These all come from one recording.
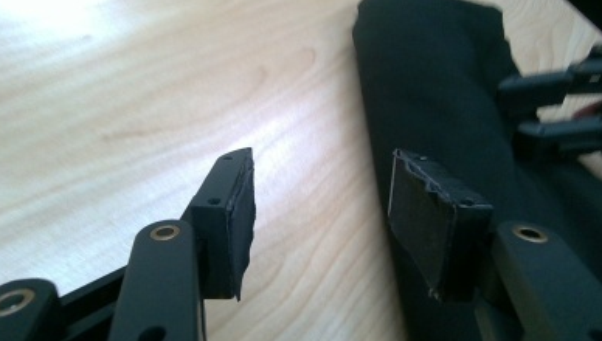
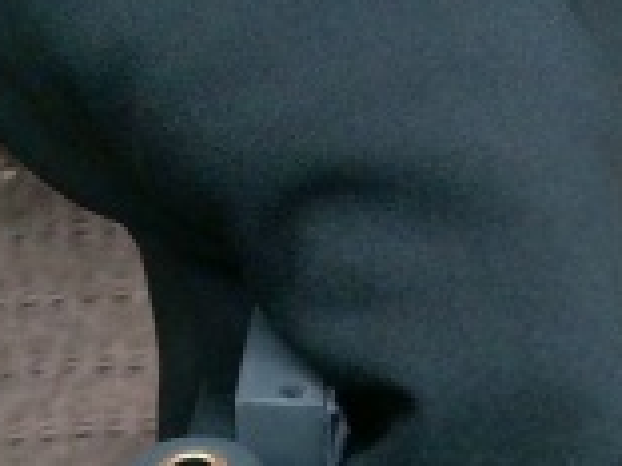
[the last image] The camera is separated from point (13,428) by 12.7 inches.
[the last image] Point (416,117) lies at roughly 3.1 inches from the camera.
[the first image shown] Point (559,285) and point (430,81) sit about 6.4 inches from each other.
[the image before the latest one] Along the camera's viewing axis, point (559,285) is 2.2 inches out.
